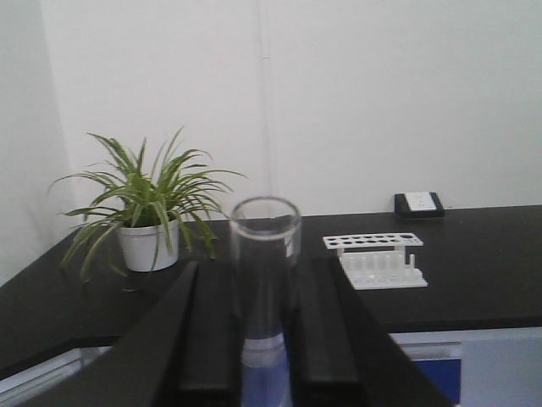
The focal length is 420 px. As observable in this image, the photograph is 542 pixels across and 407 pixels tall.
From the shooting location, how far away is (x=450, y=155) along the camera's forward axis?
1.493 m

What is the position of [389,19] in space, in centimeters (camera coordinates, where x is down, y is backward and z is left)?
(-54.5, -138.7, -42.1)

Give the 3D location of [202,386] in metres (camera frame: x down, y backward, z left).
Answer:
(0.035, -0.073, 0.010)

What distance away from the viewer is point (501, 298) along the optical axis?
882 millimetres

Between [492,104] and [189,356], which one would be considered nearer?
[189,356]

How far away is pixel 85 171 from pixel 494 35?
146.5 cm

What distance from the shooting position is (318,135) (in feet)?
4.820

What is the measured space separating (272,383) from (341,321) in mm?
35

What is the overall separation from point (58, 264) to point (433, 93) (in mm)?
1301

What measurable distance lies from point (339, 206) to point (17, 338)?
1.062 m

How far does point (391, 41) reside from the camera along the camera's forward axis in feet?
4.602

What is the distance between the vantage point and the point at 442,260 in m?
1.085

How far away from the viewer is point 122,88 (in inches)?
56.09

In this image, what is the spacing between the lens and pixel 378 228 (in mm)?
1356

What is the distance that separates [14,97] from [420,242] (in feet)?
3.758

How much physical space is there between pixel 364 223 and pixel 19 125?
1.096 metres

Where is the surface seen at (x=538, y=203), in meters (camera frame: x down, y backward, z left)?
(0.064, -1.534, -1.007)

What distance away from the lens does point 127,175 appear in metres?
1.100

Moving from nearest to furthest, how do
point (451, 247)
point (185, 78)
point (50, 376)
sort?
1. point (50, 376)
2. point (451, 247)
3. point (185, 78)

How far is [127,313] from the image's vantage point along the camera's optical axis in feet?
2.942

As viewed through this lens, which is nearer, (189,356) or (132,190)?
(189,356)

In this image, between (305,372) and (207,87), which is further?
(207,87)

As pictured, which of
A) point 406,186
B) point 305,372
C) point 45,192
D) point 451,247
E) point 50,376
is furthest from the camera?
point 406,186
